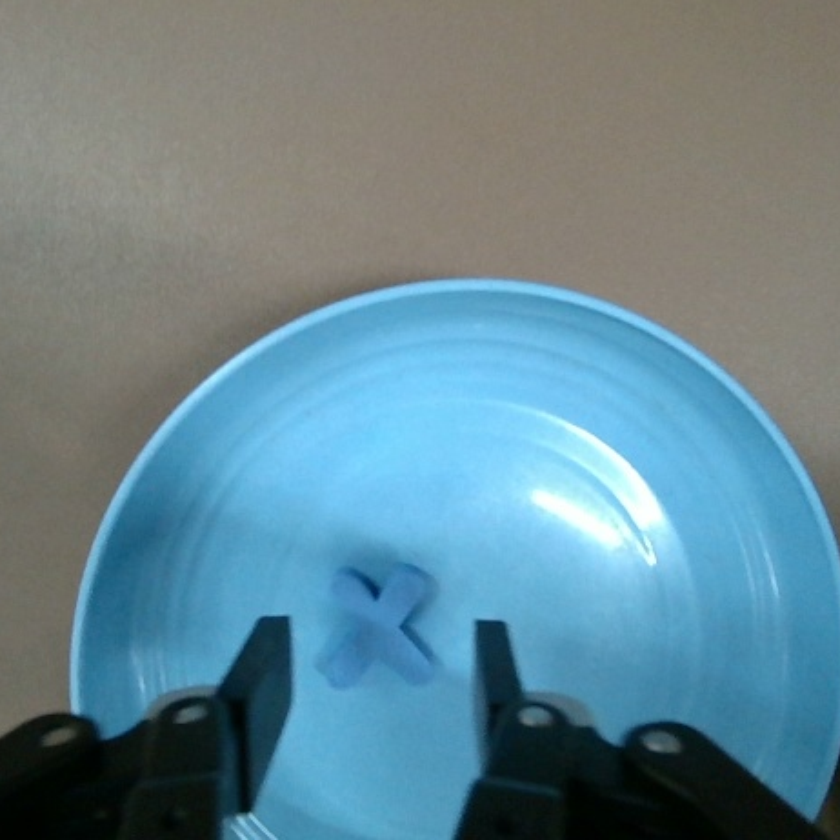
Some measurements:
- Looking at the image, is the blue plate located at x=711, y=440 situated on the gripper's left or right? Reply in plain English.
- right
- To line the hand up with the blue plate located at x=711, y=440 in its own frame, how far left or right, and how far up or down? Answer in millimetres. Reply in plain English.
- It's 85 millimetres to the right and 53 millimetres up.
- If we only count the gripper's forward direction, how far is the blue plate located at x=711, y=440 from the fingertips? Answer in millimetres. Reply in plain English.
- 25 millimetres ahead.
